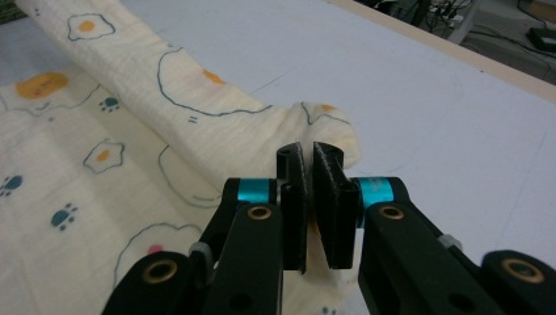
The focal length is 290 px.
**How far from the camera would you say the cloth at 164,84 is? Report lengths in m. Round it. Just the number.**
0.17

**How far from the camera would you say the spot at pixel 356,209 is? Report lengths in m. Round it. Just the number.**
0.08

**How far from the camera would you say the spot at pixel 479,92 is? Report lengths in m. Round it. Just the number.**
0.27

**How far from the camera would you say the spot at pixel 505,91 is? Report lengths in m. Round it. Just the number.**
0.27

**How far from the camera would you say the spot at pixel 418,59 is? Report lengths in m. Round it. Just the number.**
0.30

